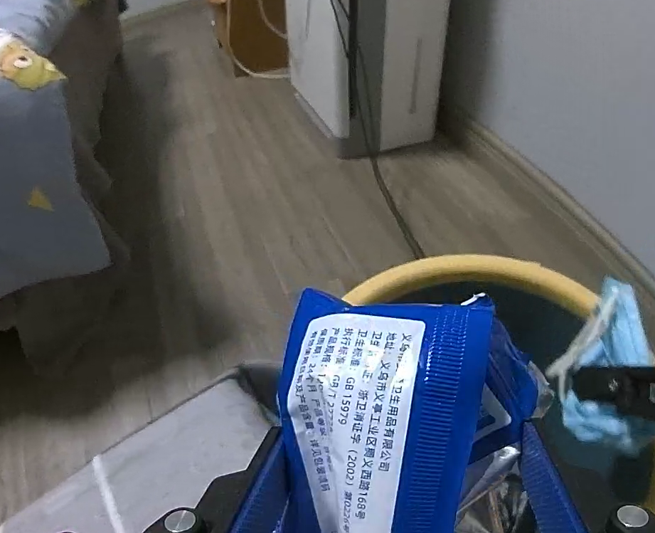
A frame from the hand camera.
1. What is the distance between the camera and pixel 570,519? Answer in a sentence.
It's roughly 2.5 inches from the lens.
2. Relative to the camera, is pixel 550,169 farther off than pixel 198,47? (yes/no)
no
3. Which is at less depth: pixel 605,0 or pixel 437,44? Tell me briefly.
Pixel 605,0, by the look of it.
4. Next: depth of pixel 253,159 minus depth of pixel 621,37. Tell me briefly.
by 19.0 inches
